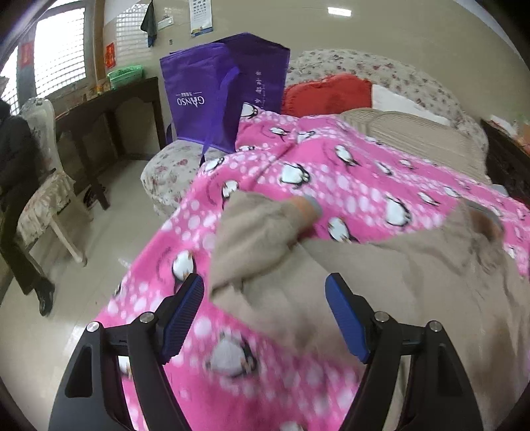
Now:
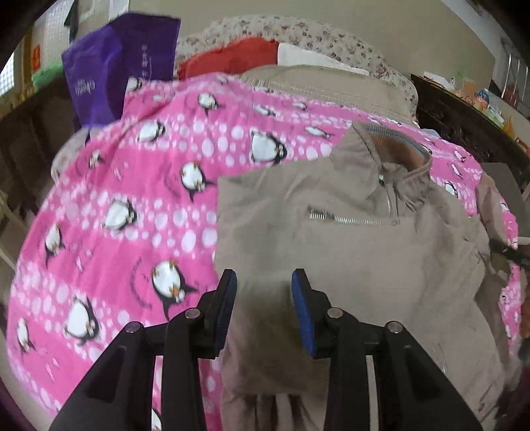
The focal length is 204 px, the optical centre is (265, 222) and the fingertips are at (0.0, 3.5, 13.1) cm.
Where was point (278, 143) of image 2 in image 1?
[406, 210]
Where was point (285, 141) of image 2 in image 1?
[410, 209]
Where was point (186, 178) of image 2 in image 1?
[334, 230]
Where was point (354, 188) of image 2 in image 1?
[455, 256]
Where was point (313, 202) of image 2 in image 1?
[430, 266]
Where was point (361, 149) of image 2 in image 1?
[463, 224]
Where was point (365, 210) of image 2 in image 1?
[460, 274]
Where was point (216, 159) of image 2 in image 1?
[358, 217]
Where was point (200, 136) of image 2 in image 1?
[345, 192]
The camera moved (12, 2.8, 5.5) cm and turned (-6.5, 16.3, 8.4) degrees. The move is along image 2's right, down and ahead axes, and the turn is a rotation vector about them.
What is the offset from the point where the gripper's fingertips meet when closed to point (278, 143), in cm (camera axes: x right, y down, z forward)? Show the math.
In image 1: (406, 210)
Lens distortion: too large to triangulate
Depth by eye ~ 26.9 cm
Right of the camera ~ 1.9 cm
Down from the camera ~ -11.1 cm
From the fingertips = (right, down, depth) - fingertips = (1.9, -11.1, 26.9) - (0.0, 3.5, 13.1) = (1.9, -14.6, 13.8) cm
Between the fingers? no
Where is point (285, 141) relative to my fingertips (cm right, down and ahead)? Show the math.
In image 1: (410, 209)
Lens distortion: too large to triangulate
Depth by eye ~ 27.0 cm
Right of the camera ~ 2.9 cm
Down from the camera ~ -11.4 cm
From the fingertips = (right, down, depth) - fingertips = (2.9, -11.4, 27.0) - (0.0, 3.5, 13.1) = (2.9, -14.9, 13.9) cm
Between the fingers? no
